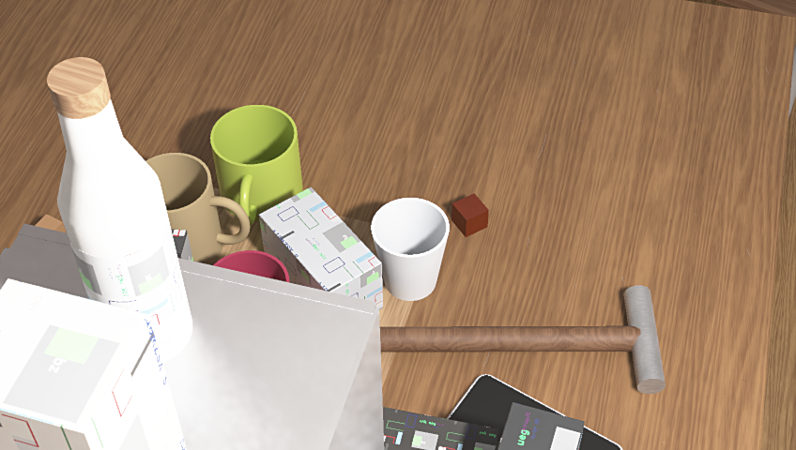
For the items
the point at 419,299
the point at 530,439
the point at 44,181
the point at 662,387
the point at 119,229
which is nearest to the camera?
the point at 119,229

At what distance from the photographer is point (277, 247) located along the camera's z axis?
4.023ft

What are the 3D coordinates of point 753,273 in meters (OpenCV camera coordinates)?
(0.366, 0.050, 1.267)

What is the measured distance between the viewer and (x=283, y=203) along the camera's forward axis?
4.051 feet

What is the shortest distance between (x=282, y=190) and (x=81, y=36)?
40.0 centimetres

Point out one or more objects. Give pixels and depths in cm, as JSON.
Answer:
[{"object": "box", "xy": [320, 248], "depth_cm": 119.7}, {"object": "cube", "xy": [469, 215], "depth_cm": 128.5}]

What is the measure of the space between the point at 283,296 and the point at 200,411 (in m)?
0.103

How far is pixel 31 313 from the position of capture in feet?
1.950

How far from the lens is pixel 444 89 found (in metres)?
1.448

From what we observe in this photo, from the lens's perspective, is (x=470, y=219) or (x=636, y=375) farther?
(x=470, y=219)

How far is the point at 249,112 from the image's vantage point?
131.4 centimetres

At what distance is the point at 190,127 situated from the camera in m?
1.411

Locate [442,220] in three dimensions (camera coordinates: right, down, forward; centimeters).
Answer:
(4.4, -0.4, 121.2)

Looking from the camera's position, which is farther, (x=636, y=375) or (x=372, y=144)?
(x=372, y=144)

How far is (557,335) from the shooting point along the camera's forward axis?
118.8 centimetres

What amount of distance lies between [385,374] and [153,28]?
58.9cm

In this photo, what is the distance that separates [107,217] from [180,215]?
19.86 inches

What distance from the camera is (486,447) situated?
1.053 metres
